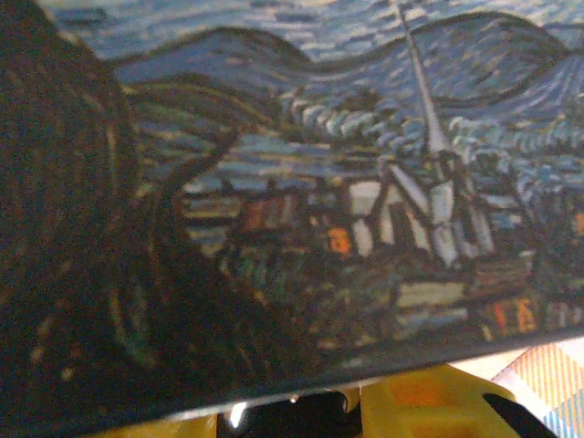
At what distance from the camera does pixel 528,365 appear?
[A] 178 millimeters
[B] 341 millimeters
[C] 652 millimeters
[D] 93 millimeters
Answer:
[C] 652 millimeters
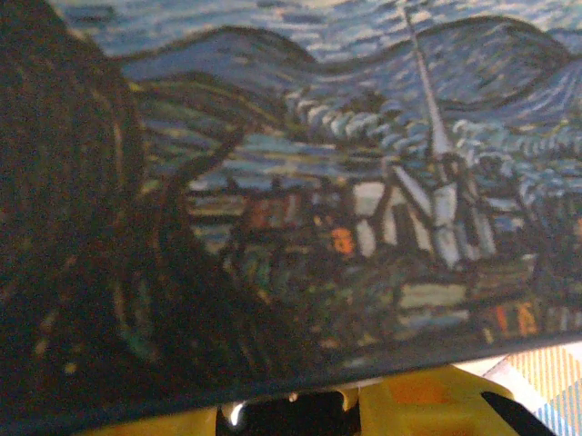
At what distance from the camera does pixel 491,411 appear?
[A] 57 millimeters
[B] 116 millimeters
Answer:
[A] 57 millimeters
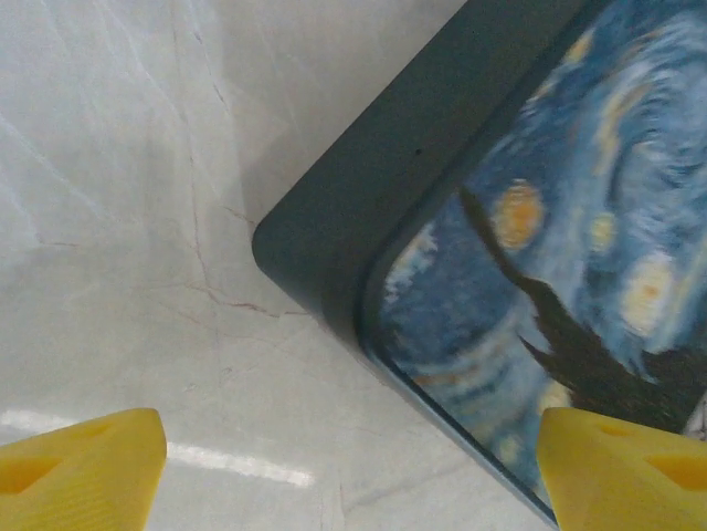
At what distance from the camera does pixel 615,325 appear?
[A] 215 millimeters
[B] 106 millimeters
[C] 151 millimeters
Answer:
[B] 106 millimeters
